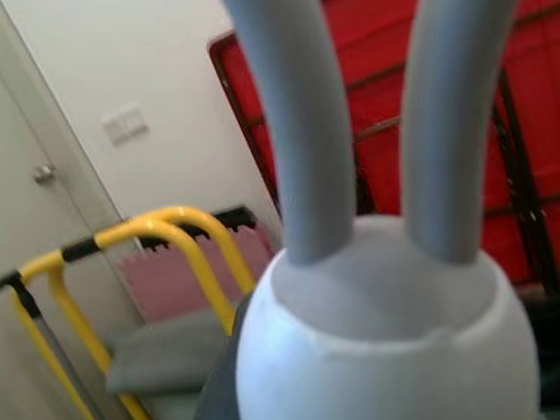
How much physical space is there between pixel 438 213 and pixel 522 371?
25 mm

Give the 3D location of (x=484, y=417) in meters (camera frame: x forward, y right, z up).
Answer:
(0.058, 0.028, -0.028)

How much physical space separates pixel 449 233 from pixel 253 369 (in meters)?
0.035

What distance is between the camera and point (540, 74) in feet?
3.027

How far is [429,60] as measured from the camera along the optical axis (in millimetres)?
54

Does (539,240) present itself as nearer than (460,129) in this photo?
No

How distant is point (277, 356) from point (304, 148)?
2.9 centimetres

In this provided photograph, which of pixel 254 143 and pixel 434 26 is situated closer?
pixel 434 26

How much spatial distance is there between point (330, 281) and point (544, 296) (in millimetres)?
1207

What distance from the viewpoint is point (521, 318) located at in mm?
65

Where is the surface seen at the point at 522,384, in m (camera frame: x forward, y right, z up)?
(0.062, 0.035, -0.025)

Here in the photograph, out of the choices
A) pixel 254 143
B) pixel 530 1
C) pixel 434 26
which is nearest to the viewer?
pixel 434 26

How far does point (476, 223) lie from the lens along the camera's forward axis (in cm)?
6.6

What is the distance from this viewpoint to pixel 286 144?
6.1 centimetres

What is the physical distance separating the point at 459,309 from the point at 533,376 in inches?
0.72

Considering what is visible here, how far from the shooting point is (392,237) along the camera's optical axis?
66 mm

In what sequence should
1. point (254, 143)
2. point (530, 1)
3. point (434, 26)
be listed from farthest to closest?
point (254, 143) > point (530, 1) > point (434, 26)

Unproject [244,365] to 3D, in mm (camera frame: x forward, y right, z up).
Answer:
(69, -5, -24)

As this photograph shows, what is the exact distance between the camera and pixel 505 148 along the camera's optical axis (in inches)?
38.79

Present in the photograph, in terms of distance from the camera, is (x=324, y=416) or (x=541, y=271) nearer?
(x=324, y=416)

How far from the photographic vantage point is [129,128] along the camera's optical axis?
1396 mm

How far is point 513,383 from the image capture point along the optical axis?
61 mm
